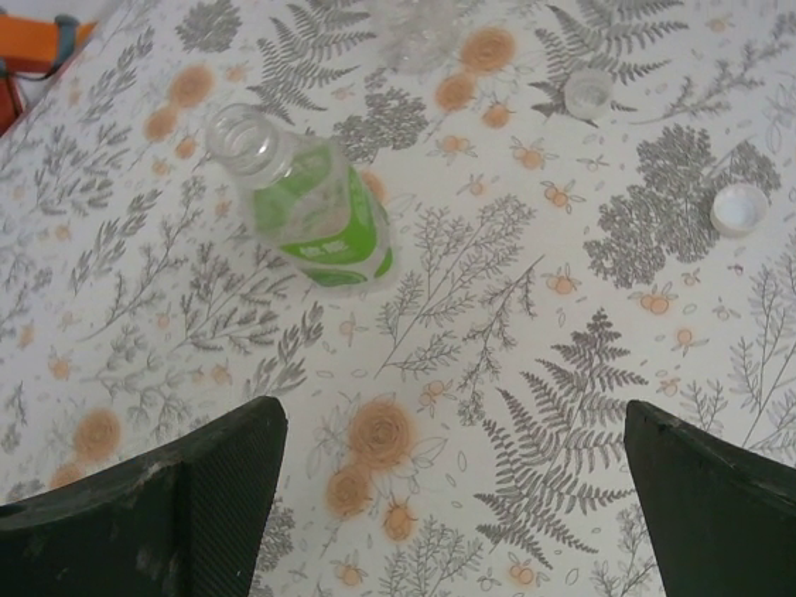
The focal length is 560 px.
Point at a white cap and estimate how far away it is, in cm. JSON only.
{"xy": [740, 205], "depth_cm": 34.3}
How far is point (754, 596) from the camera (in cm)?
8.6
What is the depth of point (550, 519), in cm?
33.1
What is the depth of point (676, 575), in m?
0.115
